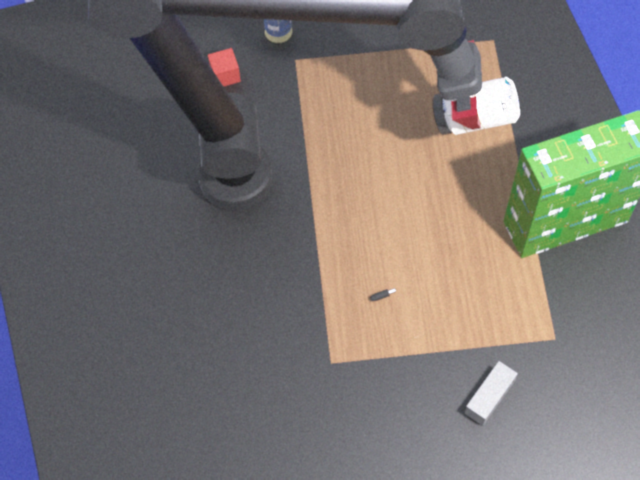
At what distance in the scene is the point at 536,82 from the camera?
1853mm

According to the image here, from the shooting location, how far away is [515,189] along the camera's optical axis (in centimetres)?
164.3

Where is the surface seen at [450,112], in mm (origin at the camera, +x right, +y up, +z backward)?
(178, 174, -1654)

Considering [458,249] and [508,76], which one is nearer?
[458,249]

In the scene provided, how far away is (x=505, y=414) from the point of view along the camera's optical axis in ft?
5.320

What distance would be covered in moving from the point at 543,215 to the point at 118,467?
2.147 feet

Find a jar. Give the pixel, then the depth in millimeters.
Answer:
(489, 104), 1637 millimeters

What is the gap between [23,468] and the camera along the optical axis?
2369 mm

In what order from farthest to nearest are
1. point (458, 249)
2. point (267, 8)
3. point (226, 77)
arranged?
point (226, 77)
point (458, 249)
point (267, 8)

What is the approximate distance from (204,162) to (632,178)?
22.58 inches

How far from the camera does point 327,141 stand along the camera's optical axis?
1813 millimetres

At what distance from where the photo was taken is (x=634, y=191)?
5.416 feet

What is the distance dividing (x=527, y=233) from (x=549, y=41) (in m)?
0.386

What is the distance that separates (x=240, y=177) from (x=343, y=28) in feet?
1.111

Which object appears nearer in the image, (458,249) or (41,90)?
(458,249)

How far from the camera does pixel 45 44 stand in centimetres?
190.2

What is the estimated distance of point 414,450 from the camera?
5.256 ft

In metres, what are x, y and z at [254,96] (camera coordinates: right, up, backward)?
(-0.100, 0.219, -1.851)
